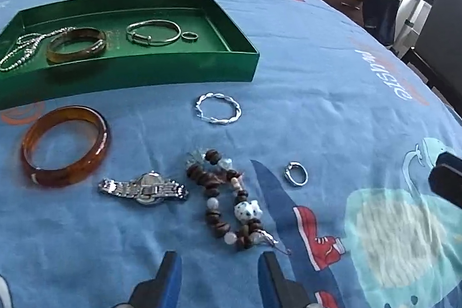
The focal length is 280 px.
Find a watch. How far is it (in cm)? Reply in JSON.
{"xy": [144, 189], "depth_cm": 17.7}
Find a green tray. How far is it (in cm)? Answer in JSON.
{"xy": [116, 81], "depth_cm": 22.5}
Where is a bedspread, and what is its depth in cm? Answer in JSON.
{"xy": [313, 98], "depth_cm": 28.0}
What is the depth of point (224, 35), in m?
0.315
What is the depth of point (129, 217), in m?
0.170
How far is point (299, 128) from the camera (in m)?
0.243
